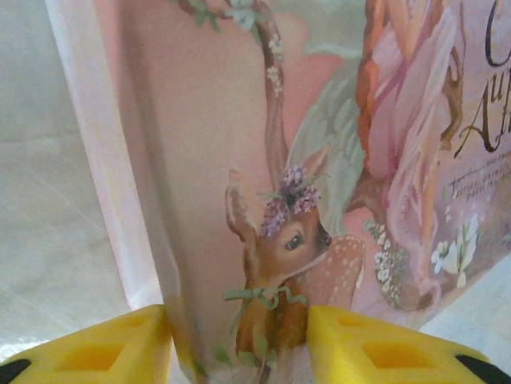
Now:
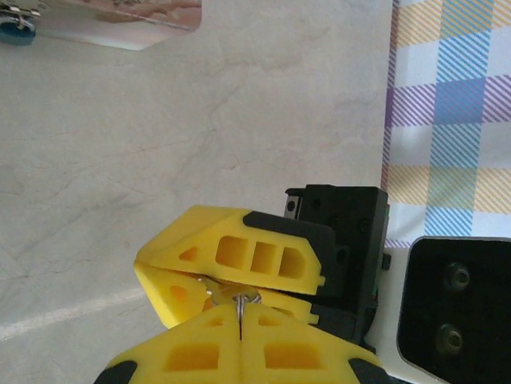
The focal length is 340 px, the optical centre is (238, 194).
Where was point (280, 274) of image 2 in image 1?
moved
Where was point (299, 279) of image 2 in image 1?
moved
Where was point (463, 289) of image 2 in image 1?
on the gripper
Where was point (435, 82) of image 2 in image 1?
out of view
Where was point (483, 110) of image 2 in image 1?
out of view
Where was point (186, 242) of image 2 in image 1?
moved
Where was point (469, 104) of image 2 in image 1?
out of view
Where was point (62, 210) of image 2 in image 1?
out of view
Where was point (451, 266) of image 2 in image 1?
on the gripper
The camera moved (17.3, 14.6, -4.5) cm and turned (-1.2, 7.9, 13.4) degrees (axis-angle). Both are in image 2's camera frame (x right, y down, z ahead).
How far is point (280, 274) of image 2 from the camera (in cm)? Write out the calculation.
Same point in image 1: it moved, so can't triangulate
Depth: about 12.3 cm
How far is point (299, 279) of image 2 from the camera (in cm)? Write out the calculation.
Same point in image 1: it moved, so can't triangulate
Depth: about 12.2 cm
